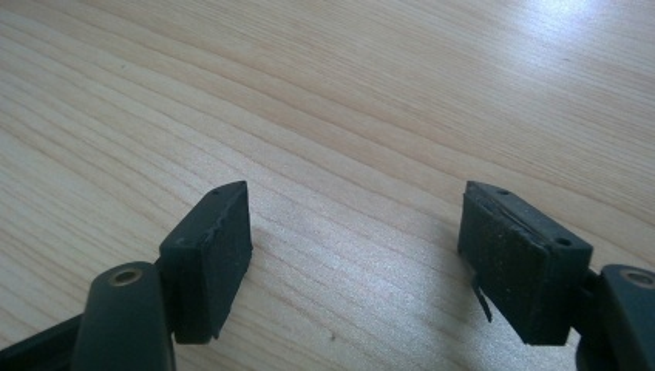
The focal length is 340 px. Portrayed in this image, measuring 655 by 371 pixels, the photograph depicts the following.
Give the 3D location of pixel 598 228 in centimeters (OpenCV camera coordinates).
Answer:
(9.1, 1.4, 11.2)

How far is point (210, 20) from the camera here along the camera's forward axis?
165 millimetres

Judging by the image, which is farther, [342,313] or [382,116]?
[382,116]

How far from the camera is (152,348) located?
4.5cm

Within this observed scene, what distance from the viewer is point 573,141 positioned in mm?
129

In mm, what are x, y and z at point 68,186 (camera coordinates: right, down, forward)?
(-93, 0, 120)

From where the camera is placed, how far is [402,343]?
0.096m

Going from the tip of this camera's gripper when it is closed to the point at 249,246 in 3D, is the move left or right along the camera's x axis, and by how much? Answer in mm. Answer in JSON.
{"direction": "left", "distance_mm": 33}

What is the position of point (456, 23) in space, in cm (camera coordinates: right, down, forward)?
(6.3, -7.9, 16.3)

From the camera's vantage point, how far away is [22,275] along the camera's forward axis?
10.6cm

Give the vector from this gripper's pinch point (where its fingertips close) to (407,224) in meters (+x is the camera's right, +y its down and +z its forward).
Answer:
(0.018, 0.007, 0.001)

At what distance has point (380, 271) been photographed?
10.5cm

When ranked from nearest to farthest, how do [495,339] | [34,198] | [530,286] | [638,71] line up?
[530,286]
[495,339]
[34,198]
[638,71]

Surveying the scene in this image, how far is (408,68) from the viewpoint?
5.84 inches

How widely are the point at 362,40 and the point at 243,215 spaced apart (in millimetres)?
111

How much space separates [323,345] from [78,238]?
0.289ft

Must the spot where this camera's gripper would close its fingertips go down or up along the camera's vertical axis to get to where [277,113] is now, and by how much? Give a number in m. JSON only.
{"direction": "up", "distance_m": 0.035}

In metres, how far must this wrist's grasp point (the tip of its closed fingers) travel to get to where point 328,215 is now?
0.009

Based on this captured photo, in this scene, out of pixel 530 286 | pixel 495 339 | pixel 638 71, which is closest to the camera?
pixel 530 286

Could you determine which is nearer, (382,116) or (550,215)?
(550,215)

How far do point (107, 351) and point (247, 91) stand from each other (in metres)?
0.115

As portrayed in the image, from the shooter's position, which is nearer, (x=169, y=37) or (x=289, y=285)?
(x=289, y=285)

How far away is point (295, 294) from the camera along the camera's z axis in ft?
0.336

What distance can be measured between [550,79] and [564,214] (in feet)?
0.215

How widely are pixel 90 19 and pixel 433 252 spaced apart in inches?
7.60

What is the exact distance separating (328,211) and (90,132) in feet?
0.328

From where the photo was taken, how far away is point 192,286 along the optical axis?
0.206 feet
